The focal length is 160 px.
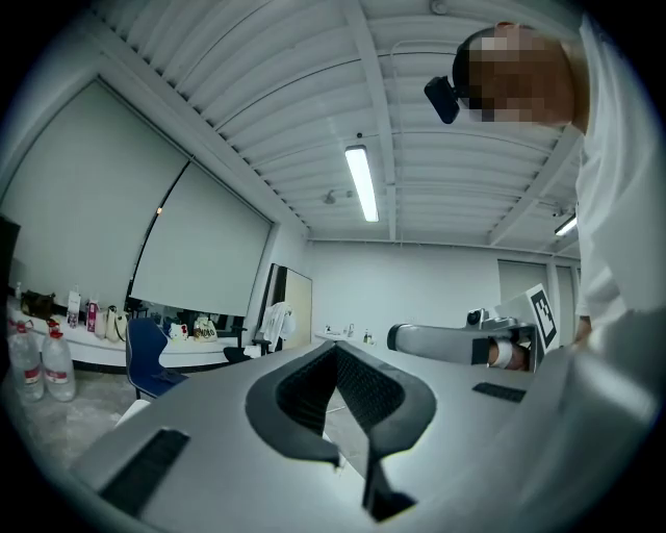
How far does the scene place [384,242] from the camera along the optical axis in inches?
134.77

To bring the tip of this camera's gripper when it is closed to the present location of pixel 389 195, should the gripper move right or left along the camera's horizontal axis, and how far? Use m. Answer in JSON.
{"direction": "right", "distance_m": 0.761}

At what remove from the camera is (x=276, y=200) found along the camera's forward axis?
281.0 centimetres

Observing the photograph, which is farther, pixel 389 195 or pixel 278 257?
pixel 278 257

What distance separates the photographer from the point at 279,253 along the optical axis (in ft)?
10.26

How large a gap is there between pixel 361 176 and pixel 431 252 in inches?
93.33

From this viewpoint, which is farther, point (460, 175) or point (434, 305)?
point (434, 305)

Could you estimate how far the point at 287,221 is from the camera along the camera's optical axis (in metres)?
3.24

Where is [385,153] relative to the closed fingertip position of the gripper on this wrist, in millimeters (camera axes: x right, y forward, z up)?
(532, 1283, 1223)

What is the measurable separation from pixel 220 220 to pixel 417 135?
2.89 meters

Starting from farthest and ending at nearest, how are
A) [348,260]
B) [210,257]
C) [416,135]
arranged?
1. [348,260]
2. [210,257]
3. [416,135]

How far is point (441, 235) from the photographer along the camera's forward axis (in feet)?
9.46

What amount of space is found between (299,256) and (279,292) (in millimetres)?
1190

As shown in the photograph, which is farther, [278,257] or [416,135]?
[278,257]

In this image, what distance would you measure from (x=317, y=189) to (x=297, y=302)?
2.15m

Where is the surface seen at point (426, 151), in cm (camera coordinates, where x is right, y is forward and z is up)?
(106.6, 142.5, 132.1)

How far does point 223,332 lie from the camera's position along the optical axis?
243.8 cm

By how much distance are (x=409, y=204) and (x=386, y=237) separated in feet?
3.31

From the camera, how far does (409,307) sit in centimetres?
284.1

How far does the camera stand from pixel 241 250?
8.331 ft

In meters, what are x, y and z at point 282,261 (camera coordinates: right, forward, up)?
(-1.078, 3.221, 0.081)

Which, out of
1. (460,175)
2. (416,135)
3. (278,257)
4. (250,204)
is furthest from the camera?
(278,257)

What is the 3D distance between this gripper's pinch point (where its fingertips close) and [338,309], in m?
3.32

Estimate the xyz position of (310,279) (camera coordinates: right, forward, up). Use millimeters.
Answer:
(-545, 3673, -328)

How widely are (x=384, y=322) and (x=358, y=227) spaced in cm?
208.4

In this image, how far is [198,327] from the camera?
5.902ft

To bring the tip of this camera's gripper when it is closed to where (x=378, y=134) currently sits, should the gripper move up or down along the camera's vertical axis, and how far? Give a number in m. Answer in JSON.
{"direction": "up", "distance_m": 1.492}
